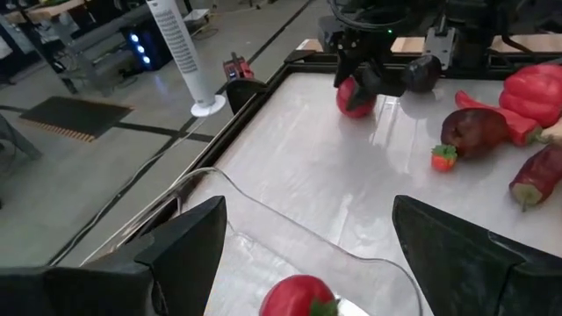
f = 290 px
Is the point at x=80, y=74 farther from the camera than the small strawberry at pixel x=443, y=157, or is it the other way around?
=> the point at x=80, y=74
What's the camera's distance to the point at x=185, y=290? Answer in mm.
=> 74 mm
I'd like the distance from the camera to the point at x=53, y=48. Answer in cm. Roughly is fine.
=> 320 cm
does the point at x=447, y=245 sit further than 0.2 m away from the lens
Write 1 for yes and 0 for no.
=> 0
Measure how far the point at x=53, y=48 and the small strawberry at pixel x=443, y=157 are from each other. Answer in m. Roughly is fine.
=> 4.21 m
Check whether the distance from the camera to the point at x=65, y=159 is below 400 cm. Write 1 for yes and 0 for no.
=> 1
